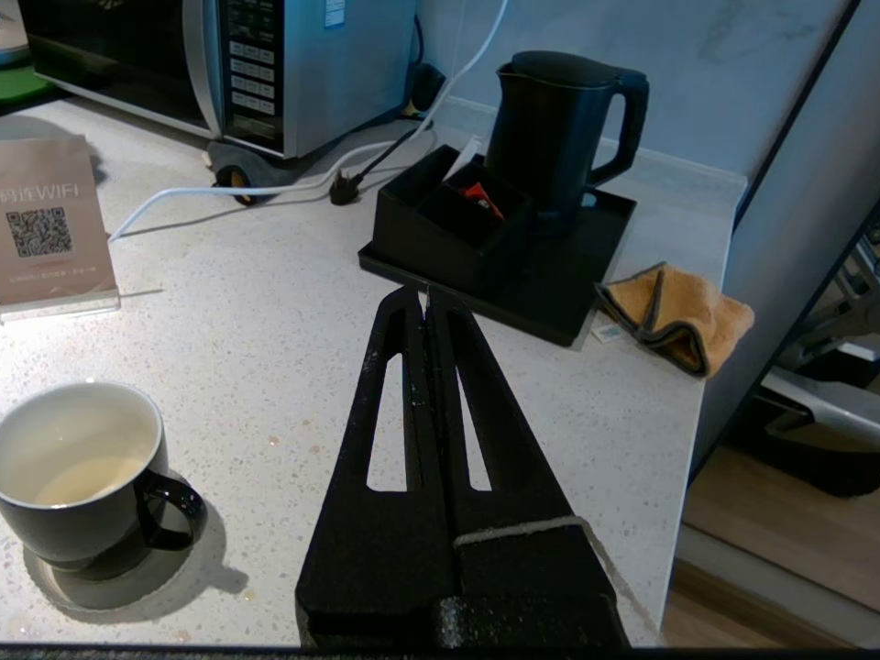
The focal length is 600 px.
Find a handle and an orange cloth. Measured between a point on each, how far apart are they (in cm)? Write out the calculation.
Handle: at (632, 81), depth ~ 63.8 cm
Orange cloth: at (686, 322), depth ~ 52.5 cm
Gap in the image plane ~ 26.2 cm
Depth gap = 63.8 - 52.5 = 11.3 cm
Total distance = sqrt(gap in the image plane**2 + depth gap**2) = sqrt(26.2**2 + 11.3**2) = 28.5 cm
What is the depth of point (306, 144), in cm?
76.0
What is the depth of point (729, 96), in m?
0.796
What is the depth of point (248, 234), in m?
0.650
